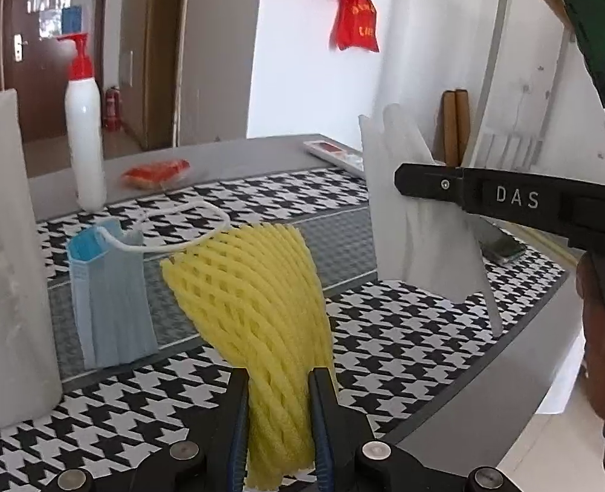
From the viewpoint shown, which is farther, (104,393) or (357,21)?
(357,21)

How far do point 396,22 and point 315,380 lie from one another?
1.97m

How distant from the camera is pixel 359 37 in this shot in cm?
143.7

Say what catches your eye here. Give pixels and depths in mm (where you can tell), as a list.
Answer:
- blue face mask (113, 304): 174 mm
- white tissue (427, 238): 194 mm
- yellow foam net sleeve (264, 286)

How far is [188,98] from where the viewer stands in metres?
1.88

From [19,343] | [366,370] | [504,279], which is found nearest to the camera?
[19,343]

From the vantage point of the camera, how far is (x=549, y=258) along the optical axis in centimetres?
43.9

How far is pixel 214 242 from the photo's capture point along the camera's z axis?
0.506ft

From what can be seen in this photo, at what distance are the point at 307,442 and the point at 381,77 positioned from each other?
6.341 feet

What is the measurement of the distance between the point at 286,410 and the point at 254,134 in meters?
1.50

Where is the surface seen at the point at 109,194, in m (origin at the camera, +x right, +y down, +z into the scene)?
(-0.232, -0.067, 0.405)

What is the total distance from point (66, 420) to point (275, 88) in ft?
4.88

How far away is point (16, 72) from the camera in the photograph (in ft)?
7.96

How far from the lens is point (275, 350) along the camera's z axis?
0.12m

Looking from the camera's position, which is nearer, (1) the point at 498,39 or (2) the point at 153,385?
(2) the point at 153,385

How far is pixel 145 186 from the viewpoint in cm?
41.9

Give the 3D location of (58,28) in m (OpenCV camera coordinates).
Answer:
(-2.205, -2.131, 2.493)

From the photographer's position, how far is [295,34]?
4.444 ft
